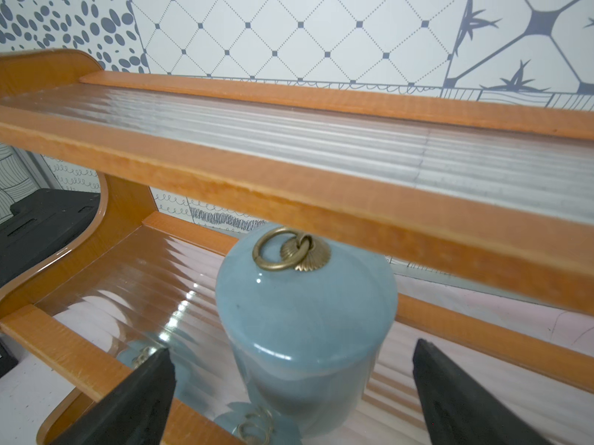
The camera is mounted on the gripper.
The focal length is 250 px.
Question: Estimate the real-world distance between the spot at x=193, y=418 and the spot at x=83, y=336. Answer in centimeters.
Answer: ~10.6 centimetres

Question: Estimate the real-world distance between the spot at x=66, y=408 and the spot at x=516, y=19. Answer in centimeters.
Answer: ~56.7 centimetres

Question: Estimate the real-world distance between the spot at x=6, y=131 and the spot at x=204, y=254. Answer in centimeters.
Answer: ~15.7 centimetres

Question: Need depth of the spot at x=516, y=19 from the camera. Answer in centimeters.
Answer: ~24.5 centimetres

